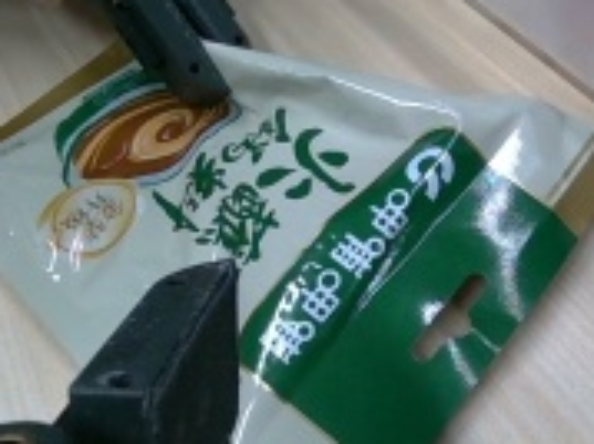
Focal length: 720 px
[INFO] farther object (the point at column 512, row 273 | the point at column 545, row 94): point at column 545, row 94
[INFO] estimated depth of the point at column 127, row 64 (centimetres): 26
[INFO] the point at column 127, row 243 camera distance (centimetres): 20
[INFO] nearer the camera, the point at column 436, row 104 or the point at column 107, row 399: point at column 107, row 399
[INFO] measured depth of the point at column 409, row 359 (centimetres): 16
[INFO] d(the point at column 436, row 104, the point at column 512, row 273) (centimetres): 5
